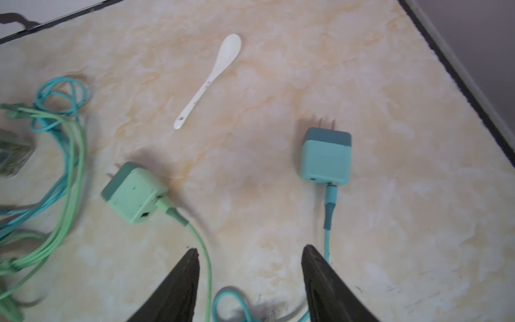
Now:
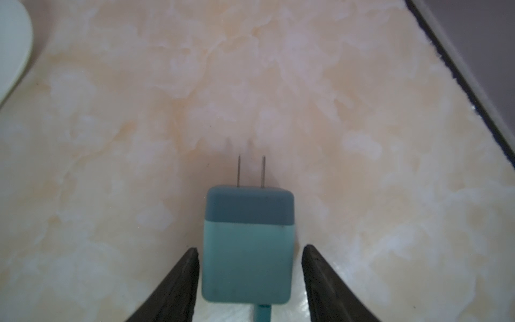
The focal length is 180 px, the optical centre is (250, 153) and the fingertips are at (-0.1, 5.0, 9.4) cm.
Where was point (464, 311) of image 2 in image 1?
[466, 242]
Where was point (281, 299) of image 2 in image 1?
[346, 181]
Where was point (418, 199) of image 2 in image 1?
[437, 167]
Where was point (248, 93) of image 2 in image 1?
[336, 92]
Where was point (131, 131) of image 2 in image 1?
[272, 100]
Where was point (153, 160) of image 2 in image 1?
[281, 115]
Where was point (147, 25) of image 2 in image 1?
[287, 52]
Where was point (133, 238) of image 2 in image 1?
[266, 151]
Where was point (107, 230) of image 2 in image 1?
[254, 143]
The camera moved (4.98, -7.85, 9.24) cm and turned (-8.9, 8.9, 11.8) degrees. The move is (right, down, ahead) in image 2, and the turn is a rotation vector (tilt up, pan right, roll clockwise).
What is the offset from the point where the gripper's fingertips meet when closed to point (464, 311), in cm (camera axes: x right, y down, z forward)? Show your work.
Same point in image 1: (466, 242)
Lens distortion: small
Corrected for the turn = (466, 242) rotated by (8.9, -8.9, -11.8) degrees = (410, 165)
Parallax in y = 165 - 311 = -146 px
Pixels from centre = 165 - 153 = 12 px
Depth = (focal length × move down - pixels from centre × move ahead) / parallax = (180 × (-7.85) - 12 × 9.24) / (-146) = (-1413 - 110.88) / (-146) = -1523.88 / (-146) = 10.4 cm
Right of the camera ≈ 12.3 cm
Down from the camera ≈ 8.6 cm
From the fingertips = (right, down, depth) - fingertips = (12.3, 8.6, 10.4) - (-0.1, 5.0, 9.4) = (12.4, 3.6, 1.0) cm
Between the fingers? no
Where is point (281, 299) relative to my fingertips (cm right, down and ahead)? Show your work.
Same point in image 1: (346, 181)
Lens distortion: small
Corrected for the turn = (346, 181) rotated by (8.9, -8.9, -11.8) degrees = (313, 136)
Parallax in y = 136 - 299 = -163 px
Pixels from centre = 136 - 153 = -17 px
Depth = (focal length × move down - pixels from centre × move ahead) / parallax = (180 × (-7.85) - (-17) × 9.24) / (-163) = (-1413 - (-157.08)) / (-163) = -1255.92 / (-163) = 7.7 cm
Right of the camera ≈ 1.4 cm
Down from the camera ≈ 5.9 cm
From the fingertips = (right, down, depth) - fingertips = (1.4, 5.9, 7.7) - (-0.1, 5.0, 9.4) = (1.5, 0.9, -1.7) cm
Between the fingers? yes
